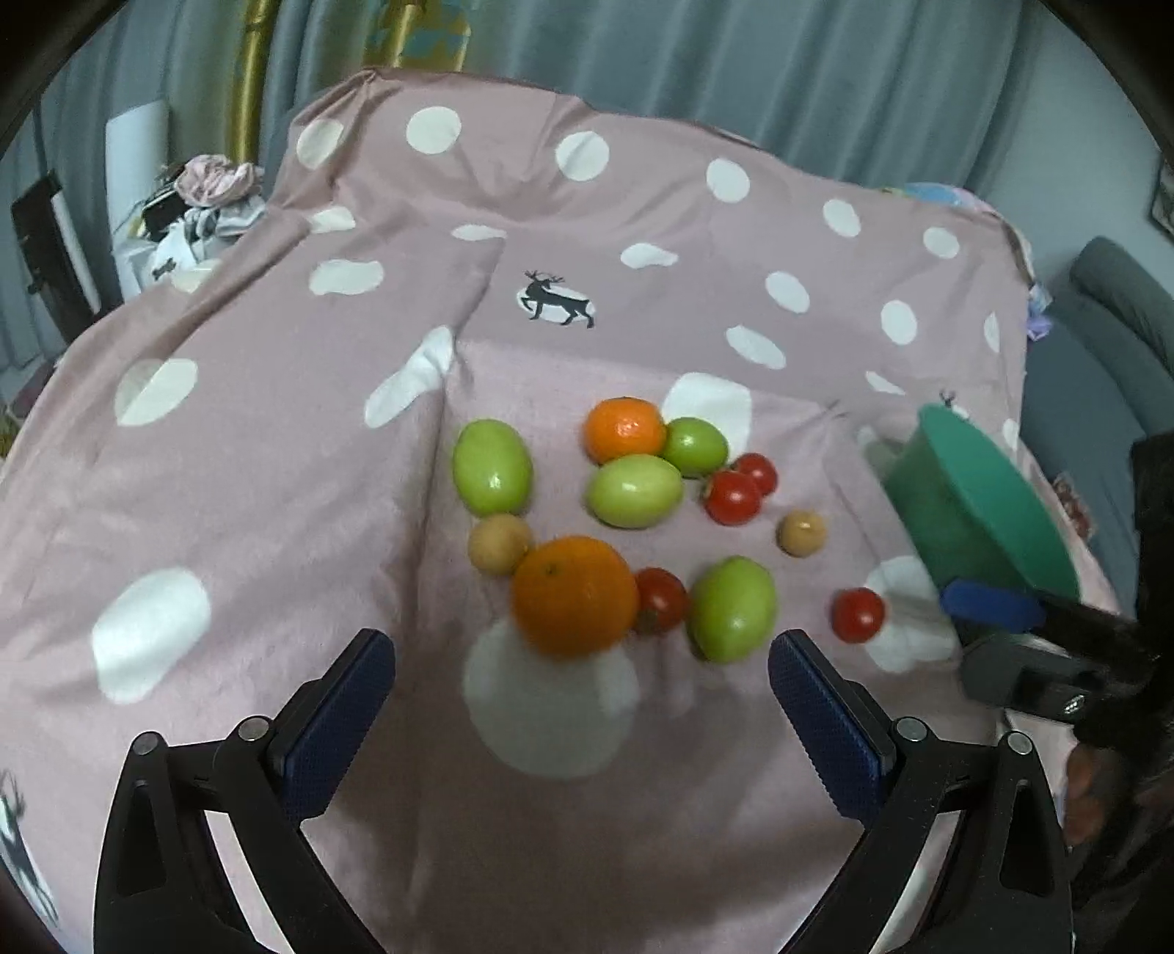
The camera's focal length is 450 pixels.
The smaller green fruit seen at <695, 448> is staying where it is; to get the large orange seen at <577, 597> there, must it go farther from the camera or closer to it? farther
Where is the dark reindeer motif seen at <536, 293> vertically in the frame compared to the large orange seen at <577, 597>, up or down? up
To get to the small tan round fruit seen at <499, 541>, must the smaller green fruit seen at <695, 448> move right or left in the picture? left
